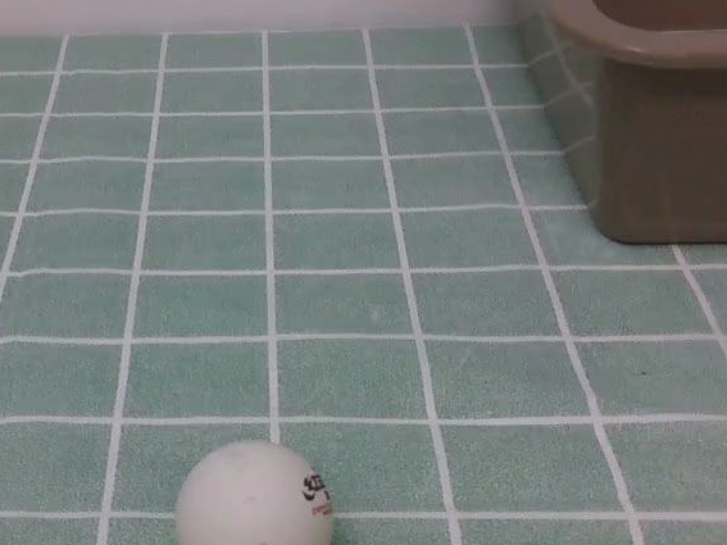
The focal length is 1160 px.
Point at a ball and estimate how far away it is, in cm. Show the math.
Location: (255, 499)
Endpoints: (177, 533), (329, 495)
Span in the image = sqrt((329 - 177)**2 + (533 - 495)**2) = 157 px
True span ~ 3.8 cm
Depth = focal length * true span / span in the image = 1160 * 3.8 / 157 = 28.1 cm
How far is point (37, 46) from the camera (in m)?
0.533
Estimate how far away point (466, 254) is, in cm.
39.5
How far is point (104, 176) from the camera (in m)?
0.443
